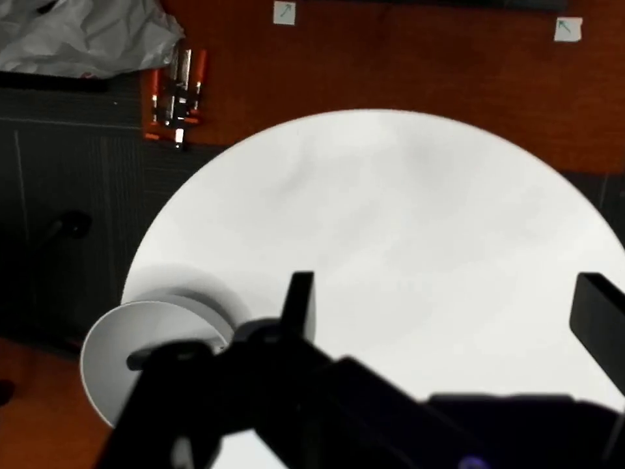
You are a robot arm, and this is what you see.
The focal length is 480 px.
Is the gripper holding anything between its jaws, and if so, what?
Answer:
Nothing between its jaws
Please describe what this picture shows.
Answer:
The picture shows a dark gripper above a large round white surface, with a pale bowl-like container at the lower left, orange-and-black clamp-like tools and a crumpled plastic bag at the upper left, and a reddish-brown wooden surface behind.
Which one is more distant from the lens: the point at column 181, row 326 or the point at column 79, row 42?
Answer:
point at column 79, row 42
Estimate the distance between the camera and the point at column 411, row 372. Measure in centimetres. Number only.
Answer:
52.9
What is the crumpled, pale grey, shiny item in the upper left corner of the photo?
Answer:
It appears to be a plastic bag.
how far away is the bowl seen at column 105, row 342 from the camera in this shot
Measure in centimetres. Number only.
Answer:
54.1
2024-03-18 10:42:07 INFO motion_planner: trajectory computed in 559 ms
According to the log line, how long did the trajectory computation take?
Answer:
The trajectory computation took 559 ms.
